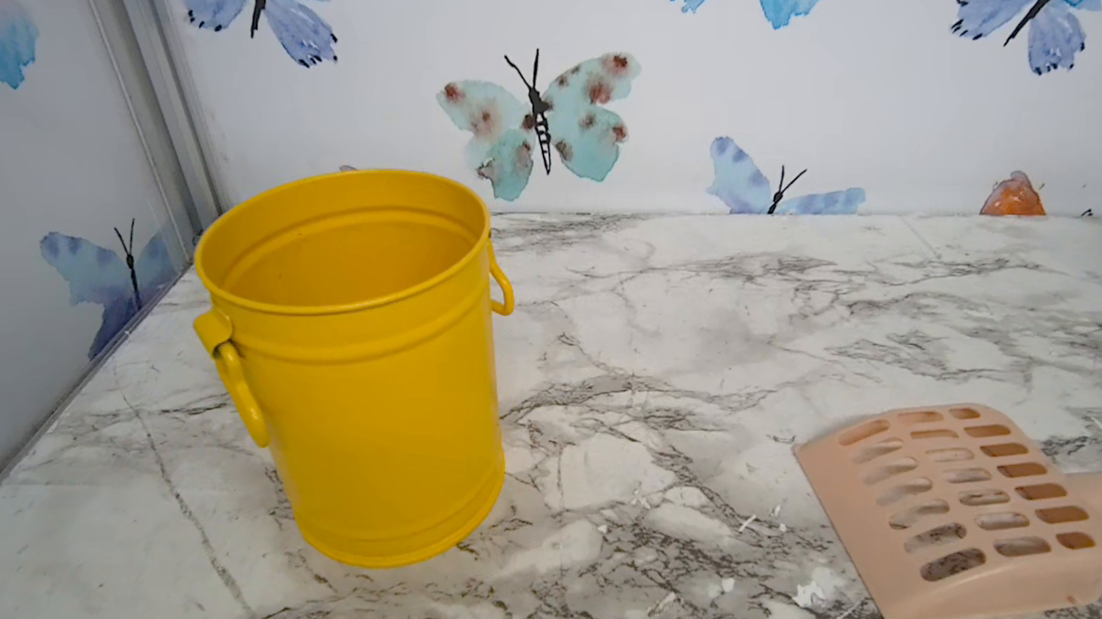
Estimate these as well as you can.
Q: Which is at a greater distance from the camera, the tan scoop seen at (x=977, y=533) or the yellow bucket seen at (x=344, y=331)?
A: the tan scoop
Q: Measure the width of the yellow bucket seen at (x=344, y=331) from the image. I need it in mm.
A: 86 mm
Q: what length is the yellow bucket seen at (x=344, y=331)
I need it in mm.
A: 144 mm
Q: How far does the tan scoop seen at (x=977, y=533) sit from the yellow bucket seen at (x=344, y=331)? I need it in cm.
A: 23 cm
